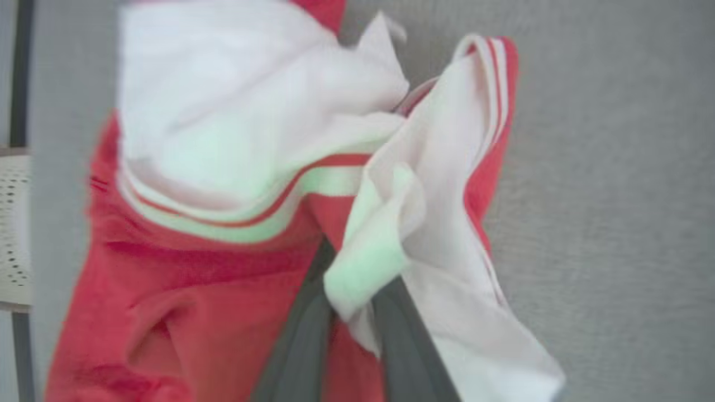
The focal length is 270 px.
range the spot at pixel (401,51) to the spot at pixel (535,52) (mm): 57
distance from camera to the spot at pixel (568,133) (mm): 116
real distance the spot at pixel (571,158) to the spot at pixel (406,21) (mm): 93
